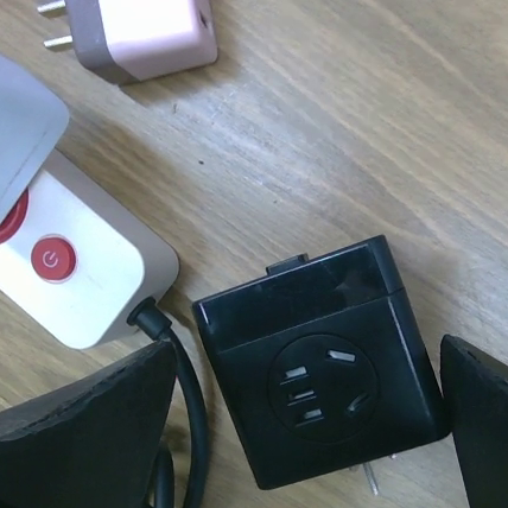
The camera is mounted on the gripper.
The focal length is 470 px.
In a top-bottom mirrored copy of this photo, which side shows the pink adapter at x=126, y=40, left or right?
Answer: left
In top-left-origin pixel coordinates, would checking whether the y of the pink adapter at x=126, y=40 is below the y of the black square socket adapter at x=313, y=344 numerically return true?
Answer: yes
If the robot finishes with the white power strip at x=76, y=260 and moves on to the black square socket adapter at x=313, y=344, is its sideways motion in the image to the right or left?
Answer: right
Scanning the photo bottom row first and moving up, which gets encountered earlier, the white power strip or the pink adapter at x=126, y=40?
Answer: the white power strip
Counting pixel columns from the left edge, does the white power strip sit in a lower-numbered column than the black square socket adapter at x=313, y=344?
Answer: yes
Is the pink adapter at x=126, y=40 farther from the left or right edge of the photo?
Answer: right
